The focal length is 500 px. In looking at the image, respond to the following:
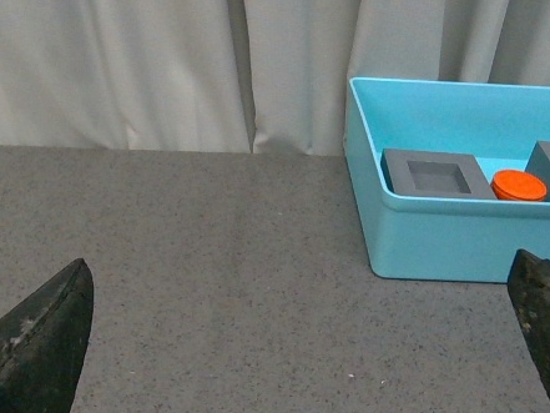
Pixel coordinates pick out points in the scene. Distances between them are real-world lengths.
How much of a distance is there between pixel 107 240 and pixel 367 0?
372 millimetres

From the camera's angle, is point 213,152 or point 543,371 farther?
point 213,152

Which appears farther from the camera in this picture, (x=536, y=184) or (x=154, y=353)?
(x=536, y=184)

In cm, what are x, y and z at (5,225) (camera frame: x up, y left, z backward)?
(-2.0, 28.3, -50.7)

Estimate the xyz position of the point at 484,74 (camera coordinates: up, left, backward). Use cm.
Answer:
(15.9, -25.2, -60.3)

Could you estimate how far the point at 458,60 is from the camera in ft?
2.00

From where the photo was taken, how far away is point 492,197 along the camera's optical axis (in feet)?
1.48

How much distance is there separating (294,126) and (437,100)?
17.7 centimetres

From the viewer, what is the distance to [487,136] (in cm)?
64.7

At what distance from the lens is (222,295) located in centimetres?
45.1

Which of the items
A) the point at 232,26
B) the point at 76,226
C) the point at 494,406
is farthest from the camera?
the point at 232,26

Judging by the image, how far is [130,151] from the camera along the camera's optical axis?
0.64 m

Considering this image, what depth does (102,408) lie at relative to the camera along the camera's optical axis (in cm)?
35.7

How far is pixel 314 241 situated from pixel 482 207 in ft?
0.55

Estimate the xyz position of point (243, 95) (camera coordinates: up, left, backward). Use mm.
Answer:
(137, 39, -607)

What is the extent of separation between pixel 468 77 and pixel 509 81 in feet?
0.21

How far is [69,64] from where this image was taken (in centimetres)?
57.2

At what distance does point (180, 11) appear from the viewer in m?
0.54

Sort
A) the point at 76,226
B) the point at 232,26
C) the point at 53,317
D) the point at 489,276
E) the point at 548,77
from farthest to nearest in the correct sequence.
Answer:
the point at 548,77 → the point at 232,26 → the point at 76,226 → the point at 489,276 → the point at 53,317

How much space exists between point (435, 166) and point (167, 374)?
0.31m

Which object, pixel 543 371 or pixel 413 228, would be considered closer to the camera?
pixel 543 371

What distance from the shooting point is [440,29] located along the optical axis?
559 millimetres

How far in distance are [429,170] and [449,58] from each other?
193mm
